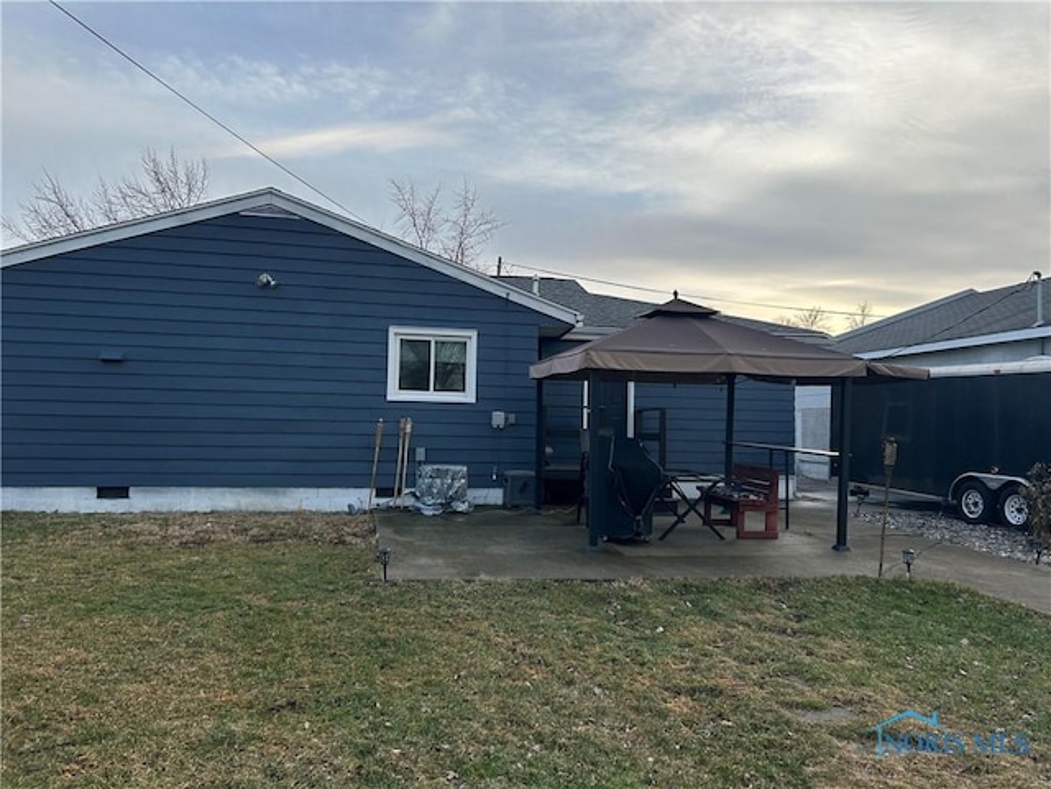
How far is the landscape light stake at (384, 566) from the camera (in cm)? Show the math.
Endpoints: (383, 547), (383, 582)
True span: about 25.9 cm
Span in pixels = 582 - 547 = 35 px
Focal length: about 690 px
Distance from the camera = focal length * true span / span in pixels = 690 * 25.9 / 35 = 510.6 cm
